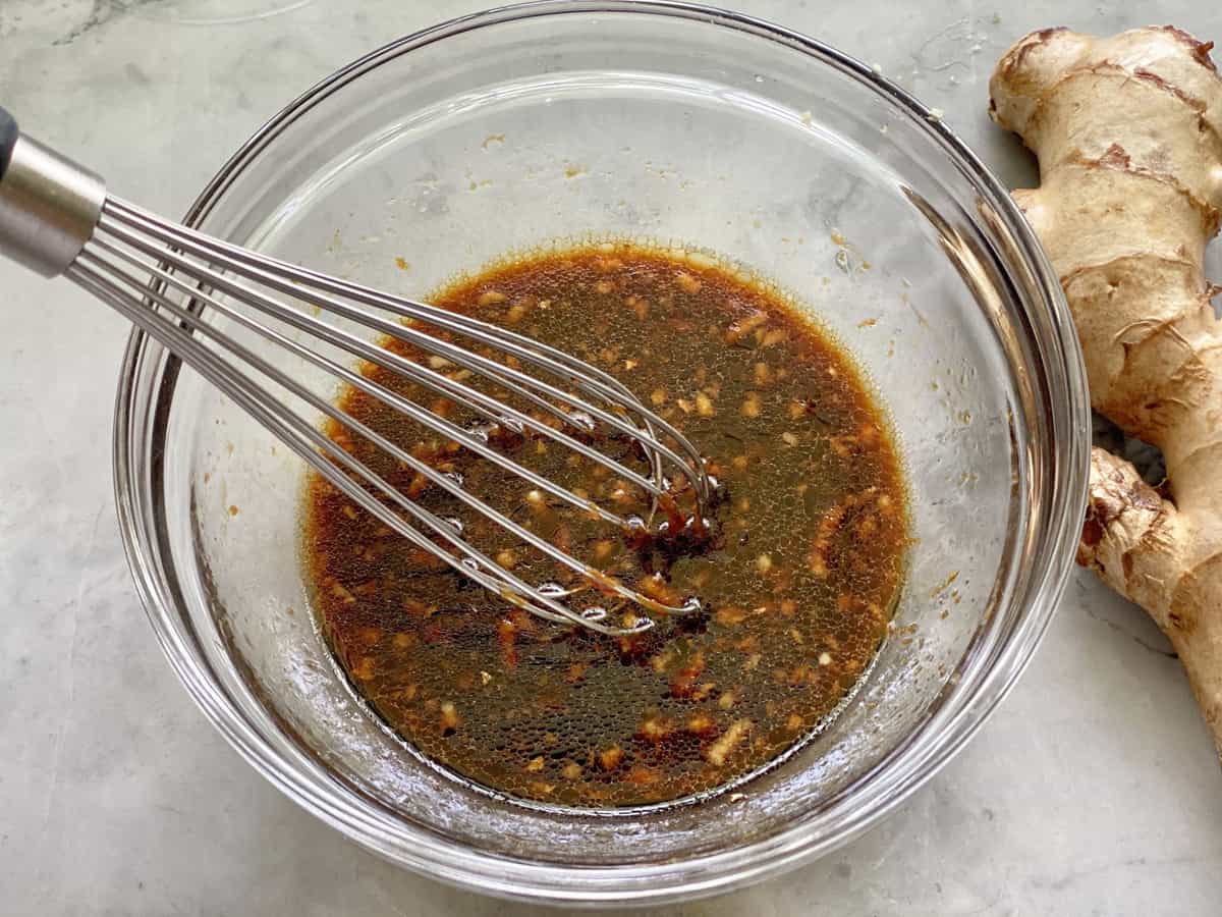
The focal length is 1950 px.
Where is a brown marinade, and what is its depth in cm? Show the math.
Location: (750, 575)
Edge pixels: (392, 726), (856, 374)
Size in pixels = sqrt((856 - 392)^2 + (726 - 374)^2) = 582 px
Physical size: about 12.8 cm
Distance = focal length * physical size / size in pixels = 1950 * 12.8 / 582 = 42.9 cm
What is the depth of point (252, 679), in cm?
41.3
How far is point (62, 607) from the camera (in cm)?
45.9
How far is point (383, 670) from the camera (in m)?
0.43
